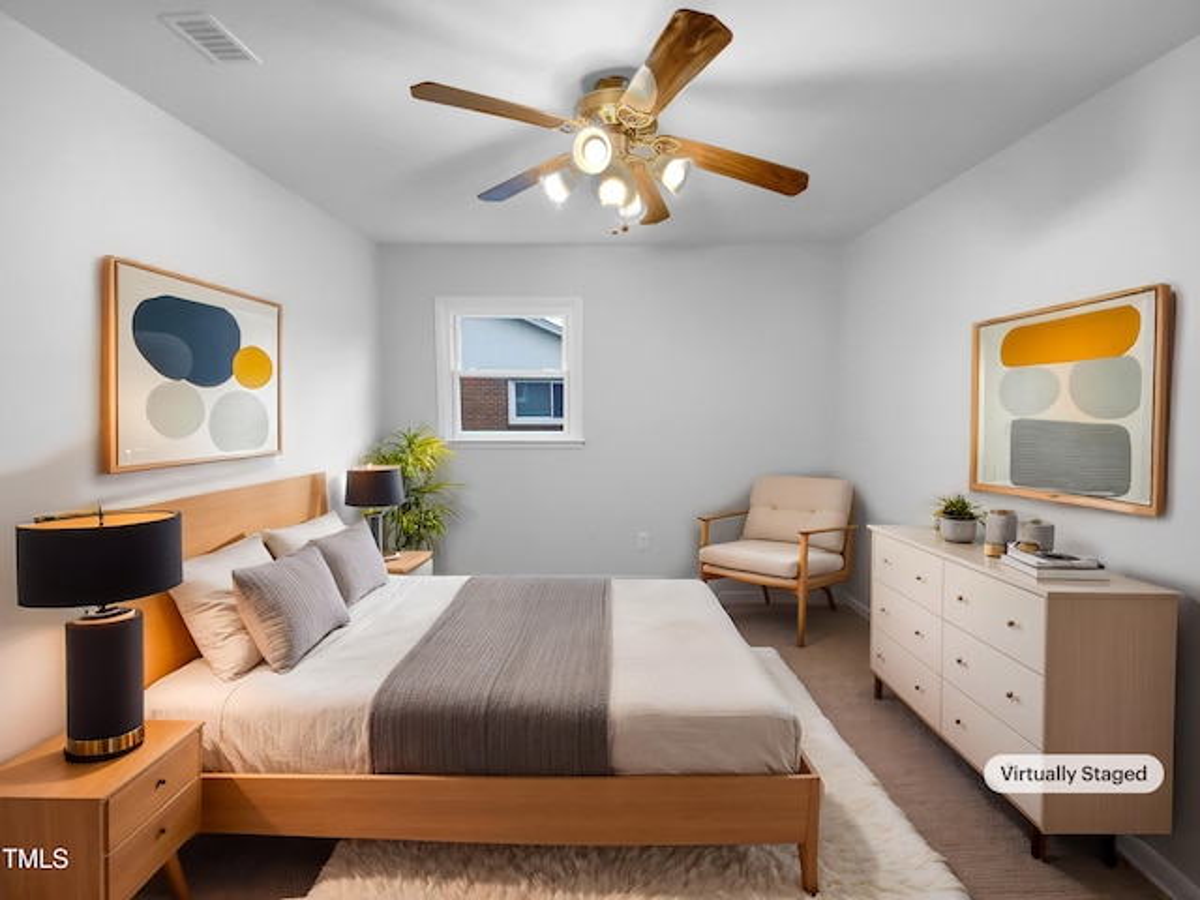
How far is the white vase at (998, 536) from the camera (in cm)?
267.2
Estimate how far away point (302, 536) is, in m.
3.02
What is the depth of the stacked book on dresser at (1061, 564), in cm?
219.7
